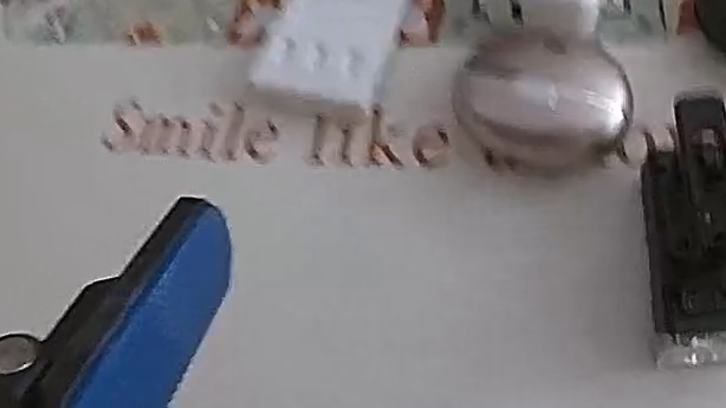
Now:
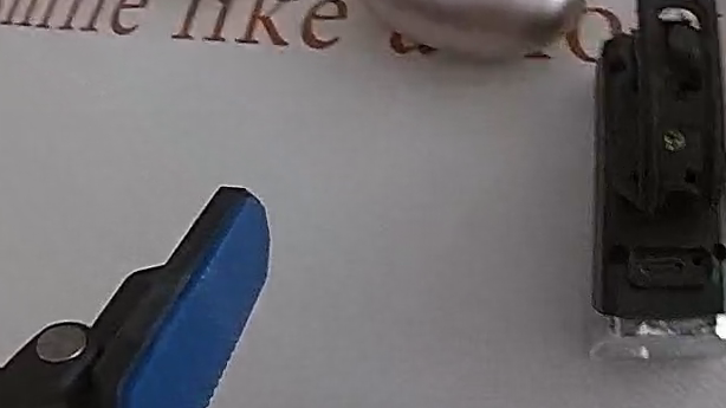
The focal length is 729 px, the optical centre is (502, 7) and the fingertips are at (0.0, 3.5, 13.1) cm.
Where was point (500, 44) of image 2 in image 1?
[569, 157]
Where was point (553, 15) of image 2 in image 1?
[611, 138]
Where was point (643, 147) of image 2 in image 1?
[689, 220]
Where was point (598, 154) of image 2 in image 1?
[649, 227]
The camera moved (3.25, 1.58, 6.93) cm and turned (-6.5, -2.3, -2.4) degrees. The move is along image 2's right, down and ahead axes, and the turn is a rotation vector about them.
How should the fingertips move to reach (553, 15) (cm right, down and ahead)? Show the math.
Same point in image 1: (611, 138)
Lens distortion: small
Without the rotation = (611, 138) rotated by (6.5, 2.3, 2.4) degrees = (636, 60)
Parallax in x = 636 - 553 = 83 px
Pixels from centre = 636 - 502 = 134 px
Depth = (focal length * move right - pixels from centre * move ahead) / parallax = (729 * 3.25 - 134 * 6.93) / 83 = (2369.25 - 928.62) / 83 = 1440.63 / 83 = 17.4 cm
Right of the camera = (x - centre x) * depth / focal length = (553 - 502) * 17.4 / 729 = 1.2 cm
Down from the camera = (y - centre y) * depth / focal length = (15 - 7) * 17.4 / 729 = 0.2 cm
From the fingertips = (right, down, depth) - fingertips = (1.2, 0.2, 17.4) - (0.0, 3.5, 13.1) = (1.2, -3.3, 4.3) cm
Would the fingertips close on that exact spot? no
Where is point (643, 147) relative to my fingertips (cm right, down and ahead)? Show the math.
Same point in image 1: (689, 220)
Lens distortion: too large to triangulate
Depth by eye ≈ 13.7 cm
Right of the camera = (x - centre x) * depth / focal length = (643 - 502) * 13.7 / 729 = 2.6 cm
Down from the camera = (y - centre y) * depth / focal length = (147 - 7) * 13.7 / 729 = 2.6 cm
From the fingertips = (right, down, depth) - fingertips = (2.6, 2.6, 13.7) - (0.0, 3.5, 13.1) = (2.6, -0.9, 0.6) cm
Would the fingertips close on that exact spot? maybe
